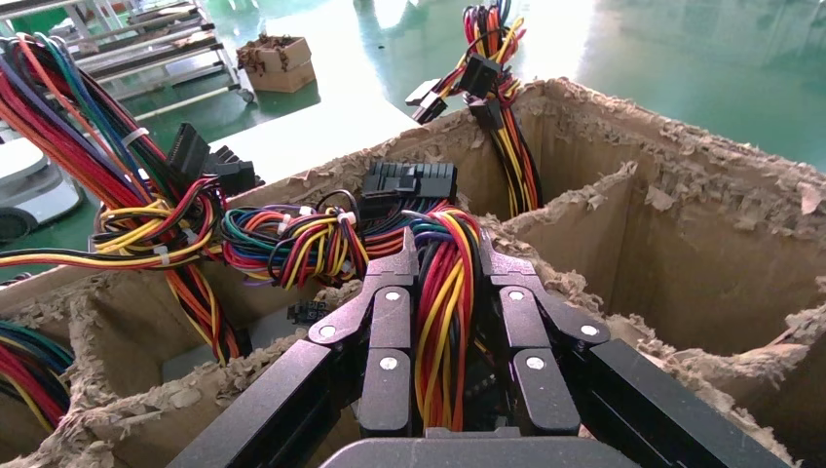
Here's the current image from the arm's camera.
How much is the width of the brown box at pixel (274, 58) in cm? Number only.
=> 48
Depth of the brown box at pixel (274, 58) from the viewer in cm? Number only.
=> 268
